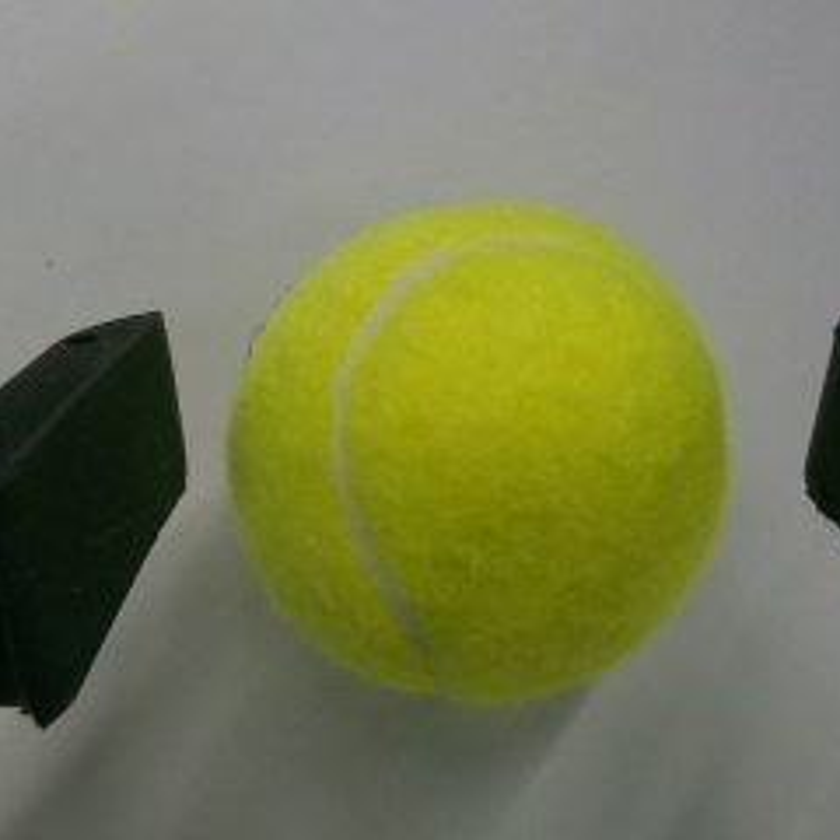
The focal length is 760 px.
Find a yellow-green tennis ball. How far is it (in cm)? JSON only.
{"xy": [477, 432], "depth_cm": 7.4}
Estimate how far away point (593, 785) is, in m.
0.123
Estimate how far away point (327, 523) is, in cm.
7.9
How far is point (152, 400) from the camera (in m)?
0.089
